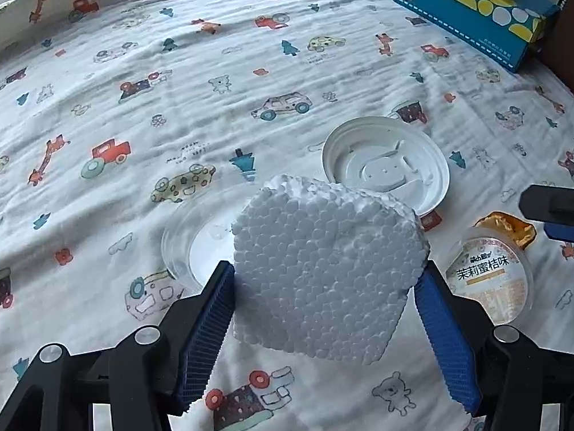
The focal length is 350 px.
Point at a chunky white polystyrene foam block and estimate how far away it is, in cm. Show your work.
Pixel: (329, 260)
Endpoints: (235, 253), (411, 286)
Size in pixels = √((411 - 235)² + (286 - 253)²) = 179 px
Physical size ≈ 5.8 cm
Depth = focal length · physical size / size in pixels = 350 · 5.8 / 179 = 11.3 cm
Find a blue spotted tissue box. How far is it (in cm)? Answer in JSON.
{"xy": [503, 25], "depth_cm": 37.7}
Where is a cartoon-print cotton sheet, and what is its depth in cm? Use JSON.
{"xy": [28, 154], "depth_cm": 22.7}
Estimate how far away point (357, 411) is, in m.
0.16
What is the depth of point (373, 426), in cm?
15.7
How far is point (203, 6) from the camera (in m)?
0.41
